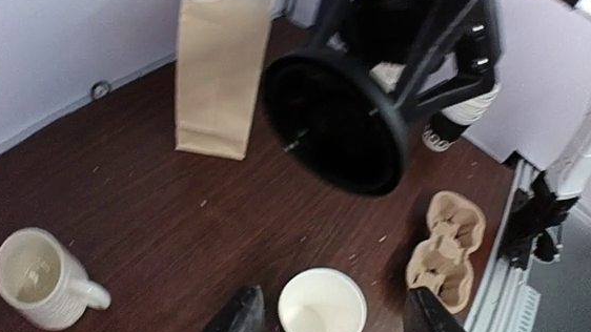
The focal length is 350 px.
**Question:** right shift needed to reach the cup at (x=323, y=309)?
[A] No [B] Yes
**Answer:** A

**Question:** Depth to the cup at (x=323, y=309), please.
[A] 7.9 inches [B] 12.4 inches [C] 5.0 inches [D] 19.6 inches
**Answer:** B

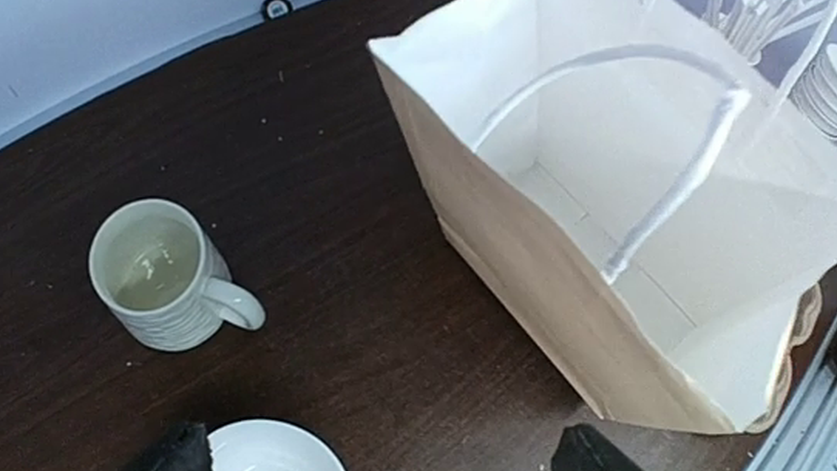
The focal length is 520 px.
**Question:** right shift needed to reach the cup at (x=159, y=275)?
[A] Yes [B] No
**Answer:** B

**Question:** Depth to the cup at (x=159, y=275), please.
[A] 15.9 inches [B] 33.6 inches
**Answer:** A

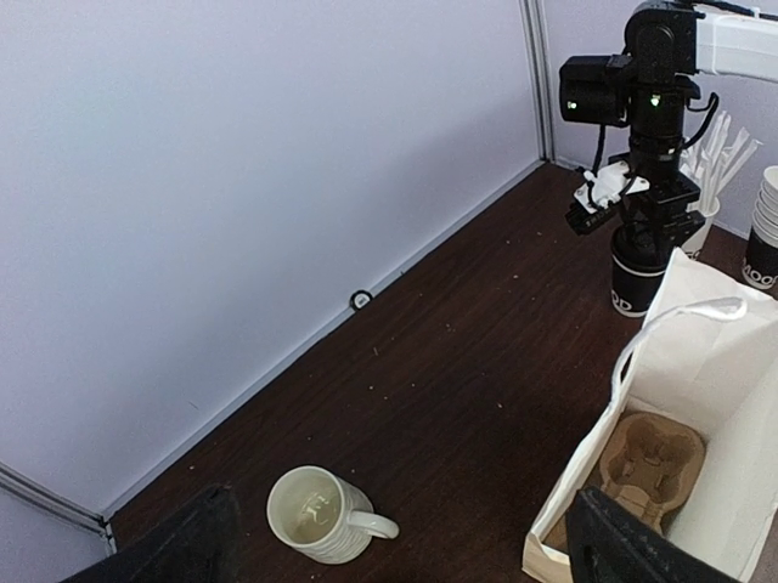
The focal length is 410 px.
**Question:** right shift needed to reach the handle at (x=379, y=527)?
[A] Yes [B] No
**Answer:** B

**Question:** Depth to the handle at (x=379, y=527), please.
[A] 4.3 inches [B] 2.3 inches [C] 7.8 inches [D] 14.2 inches
**Answer:** D

